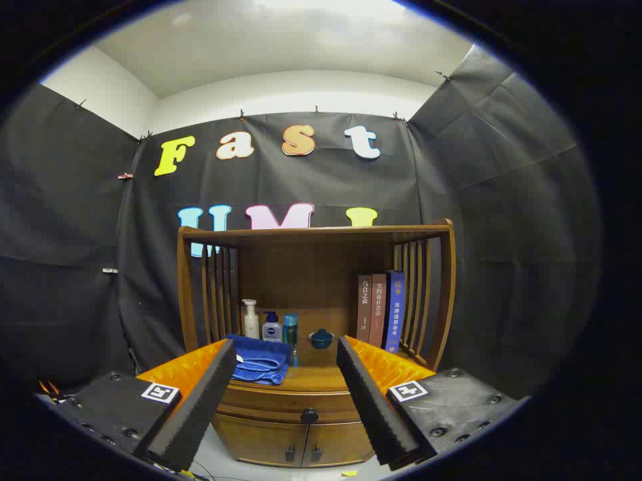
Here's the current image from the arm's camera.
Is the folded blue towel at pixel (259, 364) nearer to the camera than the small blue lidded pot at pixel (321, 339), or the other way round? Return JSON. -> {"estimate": "folded blue towel"}
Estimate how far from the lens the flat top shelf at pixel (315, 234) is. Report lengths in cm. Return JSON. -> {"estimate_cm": 42.5}
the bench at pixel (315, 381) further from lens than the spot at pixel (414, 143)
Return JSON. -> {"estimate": false}
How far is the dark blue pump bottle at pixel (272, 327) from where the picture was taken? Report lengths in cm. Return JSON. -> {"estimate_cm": 61.5}
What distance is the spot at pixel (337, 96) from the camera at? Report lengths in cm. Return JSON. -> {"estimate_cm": 144.9}
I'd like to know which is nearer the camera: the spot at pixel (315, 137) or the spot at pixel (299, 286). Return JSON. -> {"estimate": "spot at pixel (299, 286)"}
